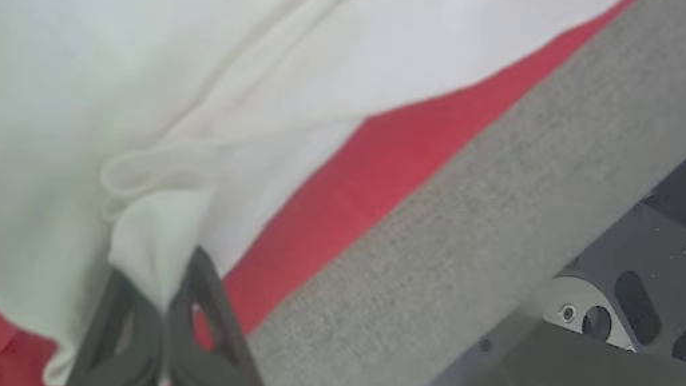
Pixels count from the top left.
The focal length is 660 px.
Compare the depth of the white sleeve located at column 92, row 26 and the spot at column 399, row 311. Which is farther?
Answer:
the spot at column 399, row 311
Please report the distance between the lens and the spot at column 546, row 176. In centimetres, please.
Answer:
16.0 cm
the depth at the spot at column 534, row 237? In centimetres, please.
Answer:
16.4 cm
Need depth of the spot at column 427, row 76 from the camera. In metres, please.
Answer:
0.126 m
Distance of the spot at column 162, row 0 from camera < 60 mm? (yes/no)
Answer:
no
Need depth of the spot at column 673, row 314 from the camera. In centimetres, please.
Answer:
49.1 cm
